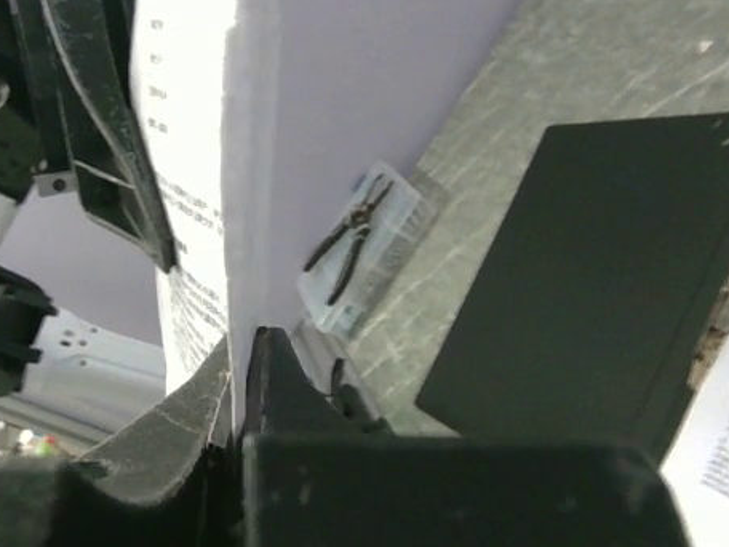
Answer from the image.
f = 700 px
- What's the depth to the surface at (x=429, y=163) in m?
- 0.882 meters.
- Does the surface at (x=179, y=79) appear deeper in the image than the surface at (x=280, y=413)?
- Yes.
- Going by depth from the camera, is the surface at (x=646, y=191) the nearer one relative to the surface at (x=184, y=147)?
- No.
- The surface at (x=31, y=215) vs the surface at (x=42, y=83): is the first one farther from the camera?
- Yes.
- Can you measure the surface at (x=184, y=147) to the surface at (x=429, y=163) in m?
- 0.678 meters.
